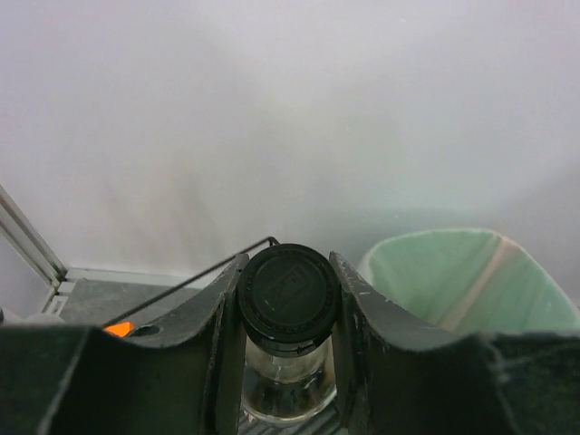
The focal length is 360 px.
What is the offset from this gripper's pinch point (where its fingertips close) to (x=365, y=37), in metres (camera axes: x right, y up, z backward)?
(0.072, 0.199, -0.201)

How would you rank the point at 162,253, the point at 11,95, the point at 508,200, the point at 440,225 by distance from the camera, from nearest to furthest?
the point at 11,95 < the point at 508,200 < the point at 440,225 < the point at 162,253

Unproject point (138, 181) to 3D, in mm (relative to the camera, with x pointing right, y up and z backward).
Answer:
(-227, 53, -511)

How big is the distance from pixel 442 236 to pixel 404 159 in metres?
0.109

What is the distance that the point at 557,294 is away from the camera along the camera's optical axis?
0.383 m

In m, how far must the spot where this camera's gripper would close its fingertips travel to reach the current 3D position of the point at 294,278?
0.044

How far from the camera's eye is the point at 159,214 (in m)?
0.562

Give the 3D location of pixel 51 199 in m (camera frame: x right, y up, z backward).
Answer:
(-0.381, 0.029, -0.549)

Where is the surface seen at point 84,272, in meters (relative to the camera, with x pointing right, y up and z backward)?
(-0.410, -0.105, -0.685)

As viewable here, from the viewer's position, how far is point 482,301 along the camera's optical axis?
18.68 inches

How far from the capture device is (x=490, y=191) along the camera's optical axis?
48.7 cm

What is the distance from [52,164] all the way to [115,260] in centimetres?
23.1

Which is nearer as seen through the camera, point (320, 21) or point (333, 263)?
point (333, 263)

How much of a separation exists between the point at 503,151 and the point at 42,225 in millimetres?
713

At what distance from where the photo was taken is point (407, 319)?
0.270 ft

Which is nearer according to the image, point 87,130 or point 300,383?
point 300,383

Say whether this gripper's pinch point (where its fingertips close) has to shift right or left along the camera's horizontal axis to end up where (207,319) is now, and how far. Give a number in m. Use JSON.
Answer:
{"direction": "left", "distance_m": 0.018}

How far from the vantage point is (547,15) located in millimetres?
328

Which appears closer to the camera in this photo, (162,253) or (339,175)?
(339,175)

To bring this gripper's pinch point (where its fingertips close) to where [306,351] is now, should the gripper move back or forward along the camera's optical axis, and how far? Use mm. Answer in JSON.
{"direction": "back", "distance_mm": 45}

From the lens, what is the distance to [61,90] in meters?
0.408

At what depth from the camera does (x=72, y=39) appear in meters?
0.365

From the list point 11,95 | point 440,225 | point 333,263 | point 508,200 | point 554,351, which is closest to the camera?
point 554,351

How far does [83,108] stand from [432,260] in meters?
0.476

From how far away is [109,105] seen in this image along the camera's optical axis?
0.420 m

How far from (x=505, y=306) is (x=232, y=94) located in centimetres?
42.2

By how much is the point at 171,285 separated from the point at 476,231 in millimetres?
521
